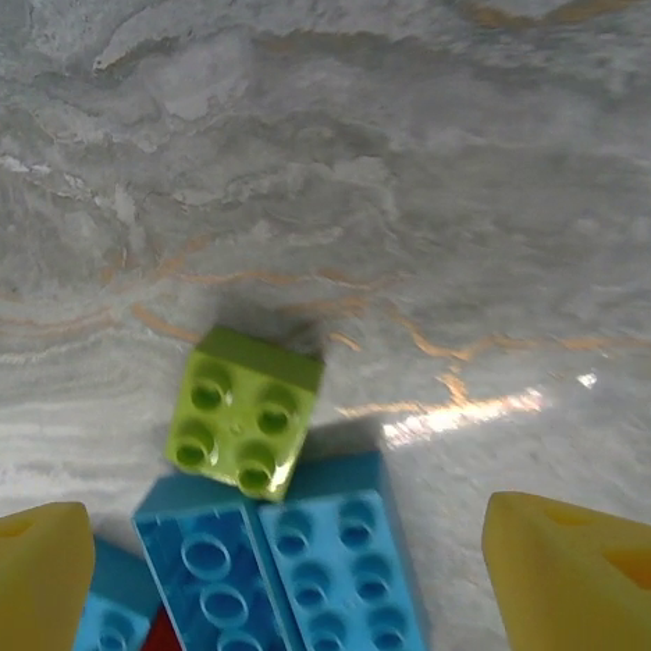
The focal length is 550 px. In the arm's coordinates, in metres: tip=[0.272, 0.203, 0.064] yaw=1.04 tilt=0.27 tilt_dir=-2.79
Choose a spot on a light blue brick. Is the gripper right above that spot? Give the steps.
Light blue brick: at (123, 594)
Spot straight below the gripper: (328, 397)
Offset right in the image ≈ -0.059 m
Offset up in the image ≈ -0.060 m
Image right, in the arm's axes = (cos(yaw), sin(yaw)) = (cos(1.04), sin(1.04)) = (0.506, 0.862)
Image up, in the arm's axes = (-sin(yaw), cos(yaw)) = (-0.862, 0.506)
Move = offset right × image right + offset up × image up = -0.059 × (0.506, 0.862) + (-0.060) × (-0.862, 0.506) = (0.022, -0.081) m
Goal = tip + move = (0.272, 0.203) + (0.022, -0.081) = (0.294, 0.122) m
Length of the move = √(0.022² + (-0.081)²) = 0.084 m
Lined up (within 0.02 m)? 0.084 ≥ 0.02, so no
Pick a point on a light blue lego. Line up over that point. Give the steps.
Light blue lego: at (333, 532)
Spot straight below the gripper: (328, 397)
Offset right in the image ≈ 0.003 m
Offset up in the image ≈ -0.027 m
Image right, in the arm's axes = (cos(yaw), sin(yaw)) = (cos(1.04), sin(1.04)) = (0.506, 0.862)
Image up, in the arm's axes = (-sin(yaw), cos(yaw)) = (-0.862, 0.506)
Move = offset right × image right + offset up × image up = 0.003 × (0.506, 0.862) + (-0.027) × (-0.862, 0.506) = (0.025, -0.011) m
Goal = tip + move = (0.272, 0.203) + (0.025, -0.011) = (0.297, 0.192) m
Length of the move = √(0.025² + (-0.011)²) = 0.027 m
Lined up before moving (within 0.02 m)? 0.027 ≥ 0.02, so no
